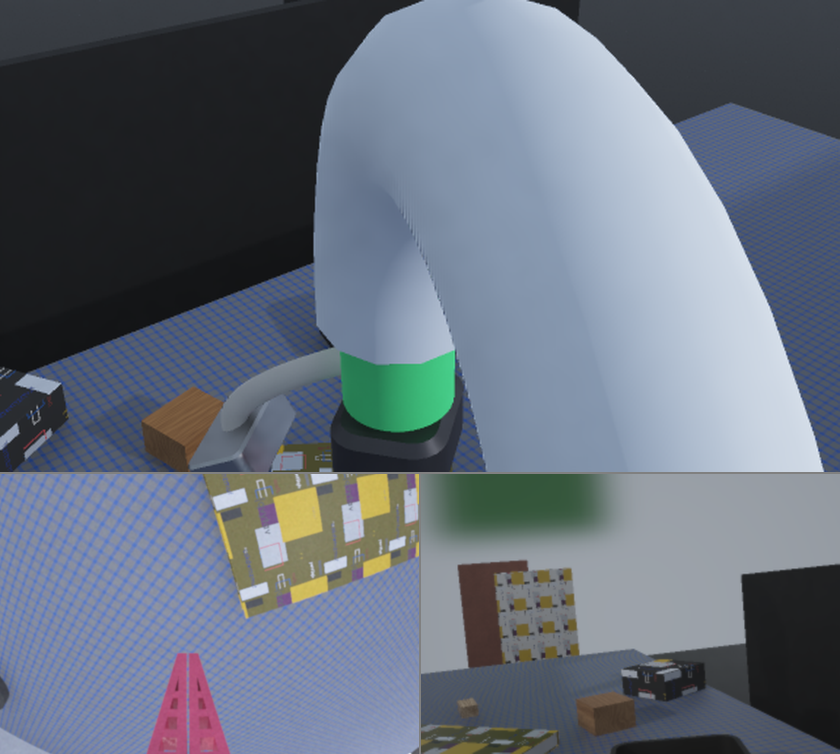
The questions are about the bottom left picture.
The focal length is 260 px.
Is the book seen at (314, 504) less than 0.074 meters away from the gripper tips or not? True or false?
False.
